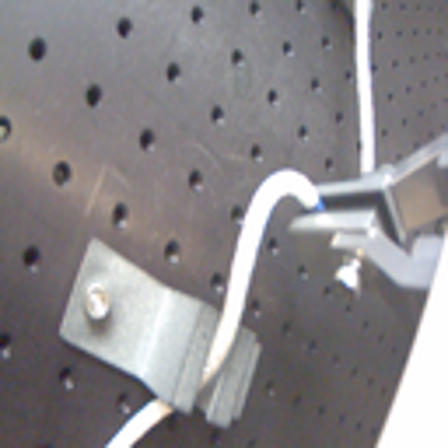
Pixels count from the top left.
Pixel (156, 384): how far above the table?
It's 0.016 m up.

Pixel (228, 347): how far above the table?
Its height is 0.027 m.

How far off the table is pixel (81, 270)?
Its height is 0.000 m.

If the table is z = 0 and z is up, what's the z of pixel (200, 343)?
It's 0.028 m up.

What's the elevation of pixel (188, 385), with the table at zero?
It's 0.028 m up.

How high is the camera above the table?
The camera is at 0.129 m.

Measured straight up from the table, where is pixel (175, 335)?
Its height is 0.018 m.

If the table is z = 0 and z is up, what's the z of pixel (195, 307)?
It's 0.025 m up.

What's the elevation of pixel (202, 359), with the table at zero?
Its height is 0.028 m.

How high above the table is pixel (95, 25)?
It's 0.000 m up.

